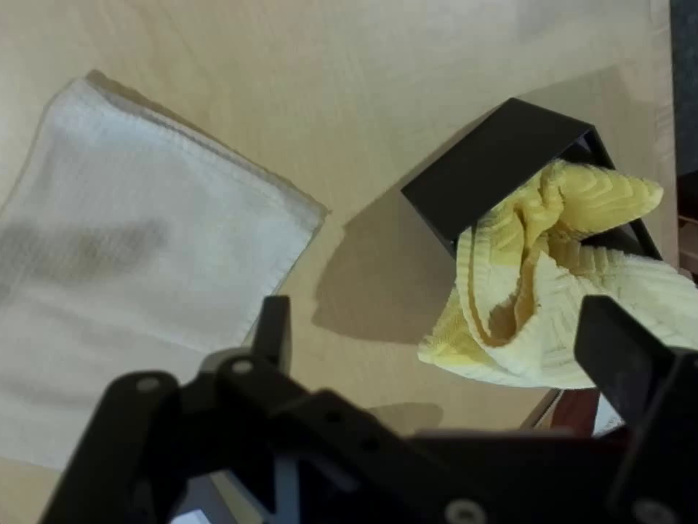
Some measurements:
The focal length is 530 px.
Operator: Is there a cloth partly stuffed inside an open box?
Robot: Yes, there is.
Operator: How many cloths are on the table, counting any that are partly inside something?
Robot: There are two cloths.
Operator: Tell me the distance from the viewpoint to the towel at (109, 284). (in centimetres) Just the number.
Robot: 43.8
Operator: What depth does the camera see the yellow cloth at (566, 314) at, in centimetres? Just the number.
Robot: 36.8
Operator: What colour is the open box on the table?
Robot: Black
